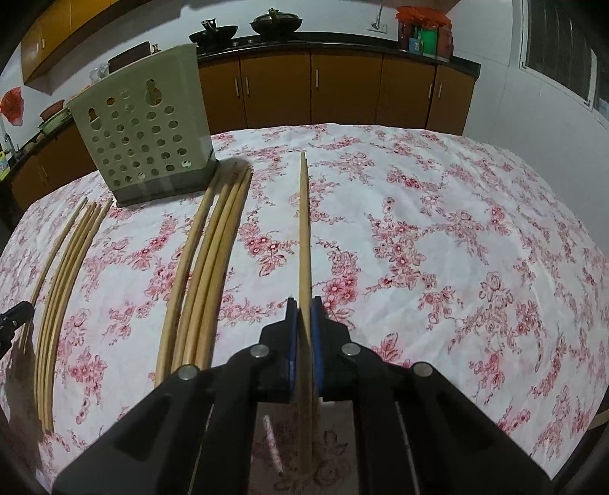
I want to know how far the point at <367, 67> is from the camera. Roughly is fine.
Seen from the camera, the point at <367, 67> lies at a depth of 1.00 m.
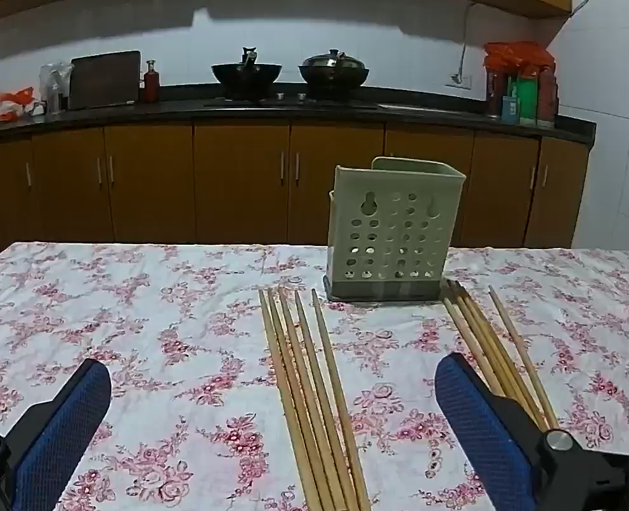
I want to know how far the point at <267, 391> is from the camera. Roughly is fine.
Seen from the camera, the point at <267, 391> lies at a depth of 0.29 m.
